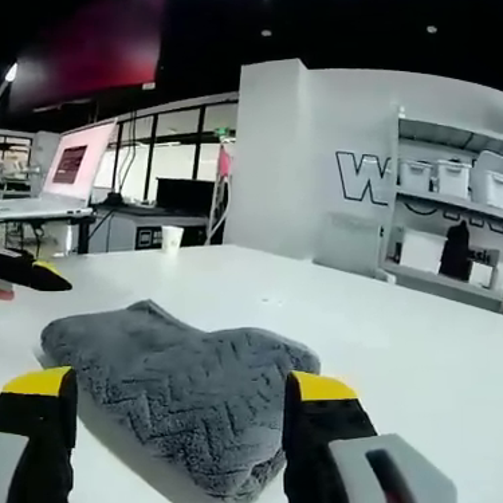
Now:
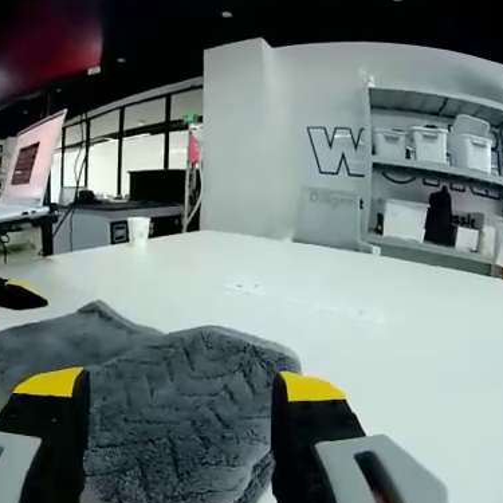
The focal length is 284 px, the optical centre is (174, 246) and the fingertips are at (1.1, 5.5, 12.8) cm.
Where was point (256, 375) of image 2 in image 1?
[287, 367]
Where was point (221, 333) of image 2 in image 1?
[260, 333]
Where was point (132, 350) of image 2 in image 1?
[185, 343]
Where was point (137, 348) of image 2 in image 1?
[190, 341]
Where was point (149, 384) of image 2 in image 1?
[203, 368]
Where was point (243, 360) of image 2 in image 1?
[277, 355]
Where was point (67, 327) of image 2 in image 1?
[123, 320]
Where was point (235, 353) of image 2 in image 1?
[271, 349]
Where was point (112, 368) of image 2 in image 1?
[173, 354]
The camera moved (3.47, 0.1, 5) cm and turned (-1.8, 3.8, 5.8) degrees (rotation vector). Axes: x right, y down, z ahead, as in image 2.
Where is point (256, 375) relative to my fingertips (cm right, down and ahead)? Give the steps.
Same point in image 1: (287, 367)
Lens distortion: too large to triangulate
Depth by eye ≈ 16.2 cm
Right of the camera ≈ 5.2 cm
Down from the camera ≈ 8.2 cm
Offset = (right, down, depth) - fingertips = (5.2, 8.2, 16.2) - (1.1, 5.5, 12.8) = (4.1, 2.7, 3.4) cm
Between the fingers? no
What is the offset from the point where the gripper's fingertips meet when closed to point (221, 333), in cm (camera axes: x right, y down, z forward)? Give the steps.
Same point in image 1: (260, 333)
Lens distortion: too large to triangulate
Depth by eye ≈ 19.7 cm
Right of the camera ≈ 3.4 cm
Down from the camera ≈ 6.3 cm
Offset = (right, down, depth) - fingertips = (3.4, 6.3, 19.7) - (1.1, 5.5, 12.8) = (2.3, 0.8, 6.9) cm
Between the fingers? no
